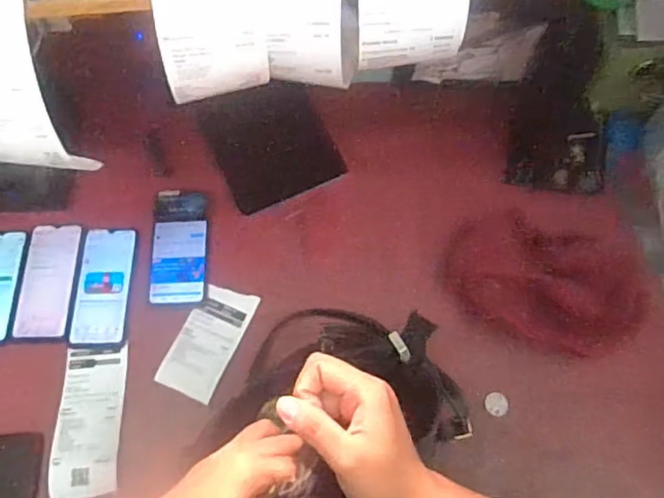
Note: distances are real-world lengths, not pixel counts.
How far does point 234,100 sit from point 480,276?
0.421 metres

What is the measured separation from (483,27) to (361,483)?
0.680 meters

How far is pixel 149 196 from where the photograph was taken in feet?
2.699

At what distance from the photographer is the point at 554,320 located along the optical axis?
0.754m

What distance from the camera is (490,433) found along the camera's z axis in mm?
713

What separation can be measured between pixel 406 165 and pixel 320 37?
412 mm

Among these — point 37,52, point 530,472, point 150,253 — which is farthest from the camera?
point 150,253

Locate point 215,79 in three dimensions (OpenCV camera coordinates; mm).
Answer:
(-91, -131, 458)

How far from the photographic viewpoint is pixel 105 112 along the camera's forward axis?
79.4cm

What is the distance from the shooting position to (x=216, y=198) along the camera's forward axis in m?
0.836

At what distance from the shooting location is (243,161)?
2.767 feet

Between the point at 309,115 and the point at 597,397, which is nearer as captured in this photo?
the point at 597,397

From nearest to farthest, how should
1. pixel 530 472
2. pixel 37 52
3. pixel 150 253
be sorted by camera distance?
pixel 37 52
pixel 530 472
pixel 150 253

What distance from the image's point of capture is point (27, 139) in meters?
0.465

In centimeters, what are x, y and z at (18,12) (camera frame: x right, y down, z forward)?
(-22.4, -16.9, 42.1)

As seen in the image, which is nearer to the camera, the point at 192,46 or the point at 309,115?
the point at 192,46

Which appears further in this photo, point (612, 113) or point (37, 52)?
point (612, 113)

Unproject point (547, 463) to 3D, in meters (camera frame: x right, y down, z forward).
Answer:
(0.259, 0.258, 0.707)

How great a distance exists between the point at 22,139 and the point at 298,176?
0.432 m

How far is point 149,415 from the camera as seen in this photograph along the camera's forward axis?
0.729 meters

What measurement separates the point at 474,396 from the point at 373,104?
429 mm

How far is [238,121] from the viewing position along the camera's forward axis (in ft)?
2.767

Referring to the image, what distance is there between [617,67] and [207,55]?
0.618m
